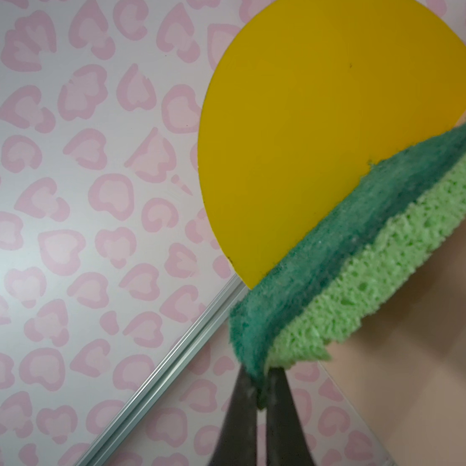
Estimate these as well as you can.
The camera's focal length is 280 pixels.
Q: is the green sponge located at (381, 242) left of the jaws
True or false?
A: false
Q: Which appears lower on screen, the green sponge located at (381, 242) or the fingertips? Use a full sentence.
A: In the photo, the fingertips appear lower than the green sponge located at (381, 242).
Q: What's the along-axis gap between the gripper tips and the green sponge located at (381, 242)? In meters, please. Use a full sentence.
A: Depth-wise, along the approach, the green sponge located at (381, 242) lies in front of the fingers by 0.017 meters.
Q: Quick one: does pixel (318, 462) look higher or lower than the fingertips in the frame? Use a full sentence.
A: In the frame, pixel (318, 462) appears lower than the fingertips.
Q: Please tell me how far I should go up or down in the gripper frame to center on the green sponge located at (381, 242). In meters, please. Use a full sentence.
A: The up/down offset of the green sponge located at (381, 242) from the tool axis, in the tool frame, is 0.039 meters up.
